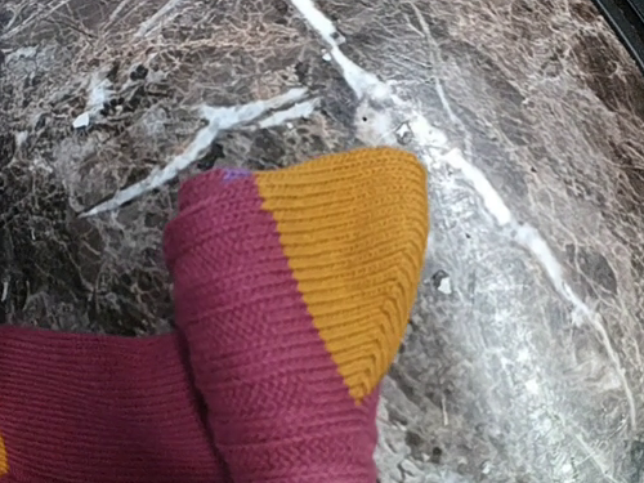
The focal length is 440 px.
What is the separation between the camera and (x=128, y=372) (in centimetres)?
9.6

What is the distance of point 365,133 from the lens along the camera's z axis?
0.372 ft

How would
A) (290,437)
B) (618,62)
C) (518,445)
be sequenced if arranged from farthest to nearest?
(618,62) → (518,445) → (290,437)

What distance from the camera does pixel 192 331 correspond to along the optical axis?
7.7 centimetres

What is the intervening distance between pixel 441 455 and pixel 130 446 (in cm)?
7.6

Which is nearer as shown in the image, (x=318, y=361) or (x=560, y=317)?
(x=318, y=361)

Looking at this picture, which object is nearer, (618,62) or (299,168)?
(299,168)

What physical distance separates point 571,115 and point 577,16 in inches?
1.68

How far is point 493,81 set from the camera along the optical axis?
0.379 ft

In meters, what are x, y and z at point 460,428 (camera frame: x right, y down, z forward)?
(0.034, 0.045, 0.098)

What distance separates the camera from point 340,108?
0.378ft

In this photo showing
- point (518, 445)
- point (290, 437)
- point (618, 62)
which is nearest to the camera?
point (290, 437)

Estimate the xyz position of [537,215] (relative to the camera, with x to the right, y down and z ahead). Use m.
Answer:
(0.057, -0.007, 0.107)

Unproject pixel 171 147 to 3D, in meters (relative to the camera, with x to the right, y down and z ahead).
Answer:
(-0.041, -0.026, 0.115)

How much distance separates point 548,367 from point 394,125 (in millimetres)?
75

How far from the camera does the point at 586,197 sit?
4.24 inches

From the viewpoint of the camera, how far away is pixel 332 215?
84 millimetres

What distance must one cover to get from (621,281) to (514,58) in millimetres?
72

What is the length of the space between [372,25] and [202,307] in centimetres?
9.6

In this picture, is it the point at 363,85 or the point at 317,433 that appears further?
the point at 363,85

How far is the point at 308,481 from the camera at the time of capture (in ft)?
0.212

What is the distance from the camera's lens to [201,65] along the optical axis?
120 mm

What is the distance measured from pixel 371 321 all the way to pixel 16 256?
106 mm
